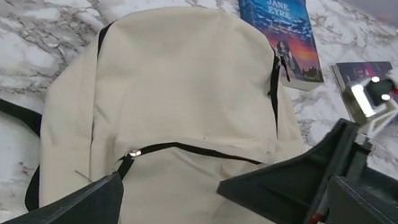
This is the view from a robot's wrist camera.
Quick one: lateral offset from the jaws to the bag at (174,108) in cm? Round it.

Left 8 cm.

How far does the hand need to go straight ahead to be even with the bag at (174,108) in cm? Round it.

Approximately 24 cm.

